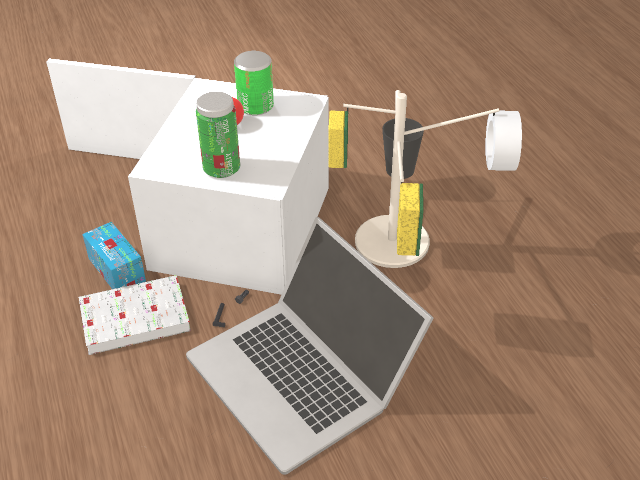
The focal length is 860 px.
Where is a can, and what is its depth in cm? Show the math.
Location: (254, 82)
Edges: (252, 51), (255, 114)
Size in pixels = sqrt((255 - 252)^2 + (114 - 51)^2) = 63 px
Real size: about 12.4 cm
Depth = focal length * real size / size in pixels = 860 * 12.4 / 63 = 169.3 cm
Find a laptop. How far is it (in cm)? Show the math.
Location: (315, 353)
Edges: (243, 426), (385, 275)
Size in pixels = sqrt((385 - 243)^2 + (426 - 275)^2) = 207 px
Real size: about 35.5 cm
Depth = focal length * real size / size in pixels = 860 * 35.5 / 207 = 147.5 cm
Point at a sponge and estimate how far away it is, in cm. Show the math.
Location: (338, 139)
Edges: (338, 111), (338, 167)
Size in pixels = 167 - 111 = 56 px
Real size: about 10.4 cm
Depth = focal length * real size / size in pixels = 860 * 10.4 / 56 = 159.7 cm
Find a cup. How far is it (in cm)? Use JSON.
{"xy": [408, 148], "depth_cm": 182.7}
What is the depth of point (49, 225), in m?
1.878
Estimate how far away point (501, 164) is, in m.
1.605
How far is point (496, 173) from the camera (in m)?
2.000
